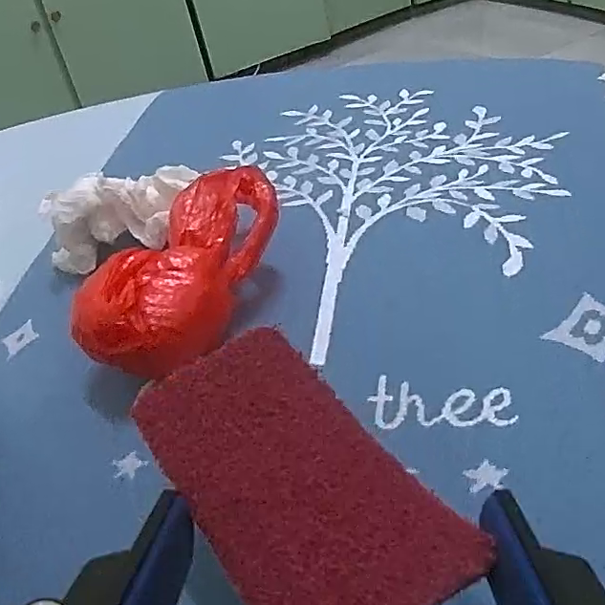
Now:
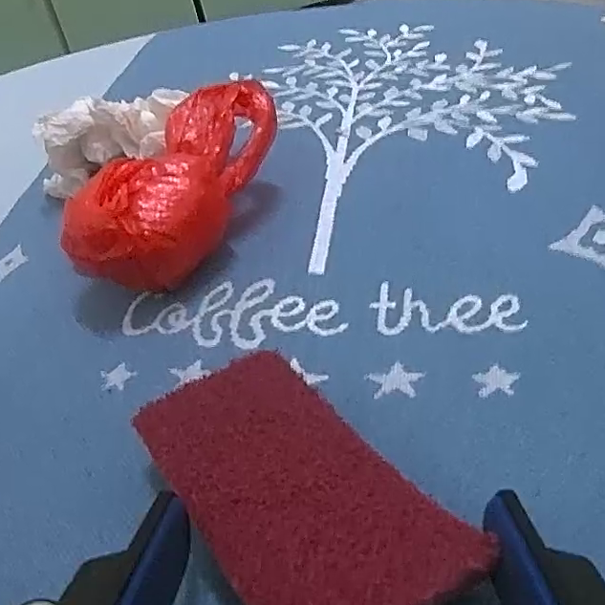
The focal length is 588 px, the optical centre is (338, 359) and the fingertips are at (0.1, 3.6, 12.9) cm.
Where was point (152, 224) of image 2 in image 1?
[158, 320]
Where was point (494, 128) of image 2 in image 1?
[491, 207]
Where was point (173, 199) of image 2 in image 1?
[178, 294]
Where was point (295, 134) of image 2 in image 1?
[297, 213]
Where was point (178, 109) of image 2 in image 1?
[182, 196]
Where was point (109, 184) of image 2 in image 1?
[116, 279]
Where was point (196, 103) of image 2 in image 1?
[199, 191]
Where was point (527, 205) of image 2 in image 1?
[521, 292]
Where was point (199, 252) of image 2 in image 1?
[204, 344]
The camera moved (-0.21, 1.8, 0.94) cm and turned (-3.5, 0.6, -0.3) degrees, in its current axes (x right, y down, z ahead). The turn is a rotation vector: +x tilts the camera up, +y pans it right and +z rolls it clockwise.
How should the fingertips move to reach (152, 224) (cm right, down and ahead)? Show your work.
In image 1: (158, 320)
Lens distortion: too large to triangulate
Depth by eye ~ 17.5 cm
Right of the camera ~ -5.9 cm
Down from the camera ~ -4.3 cm
Offset = (right, down, depth) - fingertips = (-5.9, -4.3, 17.5) - (0.1, 3.6, 12.9) = (-6.0, -7.9, 4.6) cm
If I closed now, would that point be between the fingertips? no
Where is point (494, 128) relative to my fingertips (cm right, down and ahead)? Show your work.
In image 1: (491, 207)
Lens distortion: too large to triangulate
Depth by eye ~ 23.1 cm
Right of the camera ~ 6.7 cm
Down from the camera ~ -9.9 cm
Offset = (right, down, depth) - fingertips = (6.7, -9.9, 23.1) - (0.1, 3.6, 12.9) = (6.6, -13.5, 10.2) cm
If I closed now, would that point be between the fingertips? no
